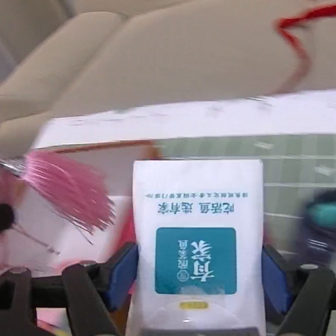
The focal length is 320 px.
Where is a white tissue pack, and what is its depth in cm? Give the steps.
Pixel: (198, 234)
Edge pixels: (139, 251), (261, 249)
Span in the image = √((261 - 139)² + (251 - 249)²) = 122 px
Physical span ≈ 4.9 cm
Depth = focal length × physical span / span in the image = 320 × 4.9 / 122 = 12.9 cm
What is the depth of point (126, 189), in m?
0.479
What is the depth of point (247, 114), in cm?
53.9
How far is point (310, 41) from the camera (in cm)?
63.3
